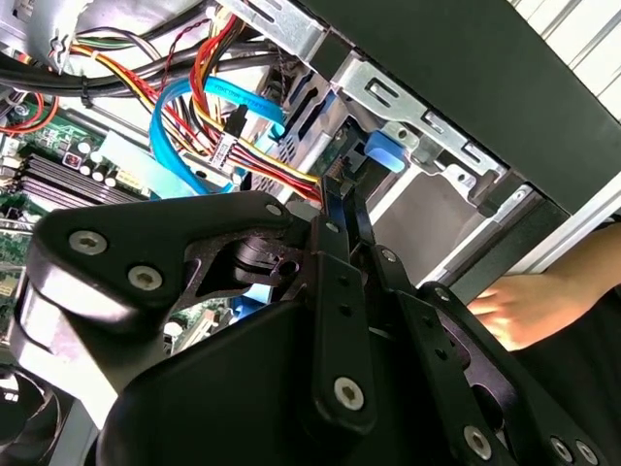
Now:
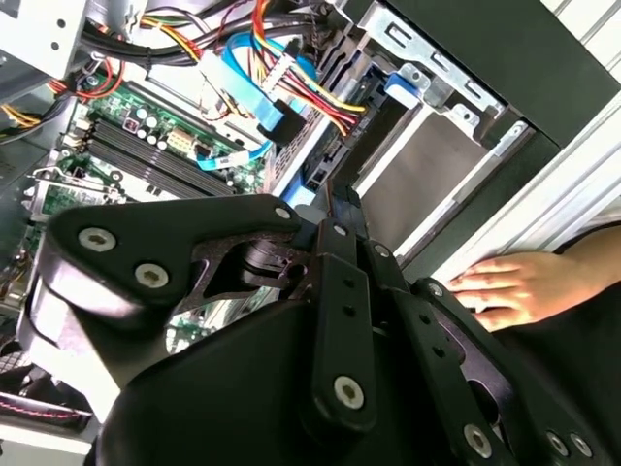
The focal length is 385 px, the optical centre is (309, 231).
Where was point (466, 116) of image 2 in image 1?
[460, 177]
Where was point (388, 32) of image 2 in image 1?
[369, 89]
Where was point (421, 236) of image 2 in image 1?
hidden
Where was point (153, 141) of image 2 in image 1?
[100, 178]
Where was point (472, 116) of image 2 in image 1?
[467, 177]
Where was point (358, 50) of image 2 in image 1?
[332, 91]
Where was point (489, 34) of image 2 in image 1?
[493, 92]
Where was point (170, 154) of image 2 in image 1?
[120, 191]
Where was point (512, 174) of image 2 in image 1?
[513, 242]
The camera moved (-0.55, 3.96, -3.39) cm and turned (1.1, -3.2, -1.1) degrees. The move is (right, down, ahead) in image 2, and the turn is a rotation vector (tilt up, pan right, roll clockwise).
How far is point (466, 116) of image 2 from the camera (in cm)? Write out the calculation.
In image 1: (460, 177)
Lens distortion: small
Without the rotation = (460, 177) rotated by (-1.1, 3.2, 1.1) degrees = (486, 186)
Parallax in y = 186 - 116 = 70 px
Pixels from centre = 186 - 231 = -45 px
Depth = (focal length × move down - pixels from centre × move ahead) / parallax = (385 × 3.96 - (-45) × (-3.39)) / 70 = (1524.6 - 152.55) / 70 = 1372.05 / 70 = 19.6 cm
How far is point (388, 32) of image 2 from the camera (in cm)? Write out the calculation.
In image 1: (369, 89)
Lens distortion: small
Without the rotation = (369, 89) rotated by (-1.1, 3.2, 1.1) degrees = (393, 97)
Parallax in y = 97 - 32 = 65 px
Pixels from centre = 97 - 231 = -134 px
Depth = (focal length × move down - pixels from centre × move ahead) / parallax = (385 × 3.96 - (-134) × (-3.39)) / 65 = (1524.6 - 454.26) / 65 = 1070.34 / 65 = 16.5 cm
